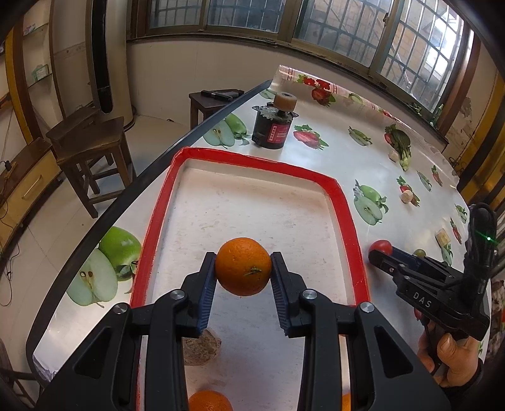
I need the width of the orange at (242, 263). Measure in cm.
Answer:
3.1 cm
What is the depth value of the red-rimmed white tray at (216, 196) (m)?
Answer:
0.214 m
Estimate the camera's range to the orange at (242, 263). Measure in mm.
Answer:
102 mm
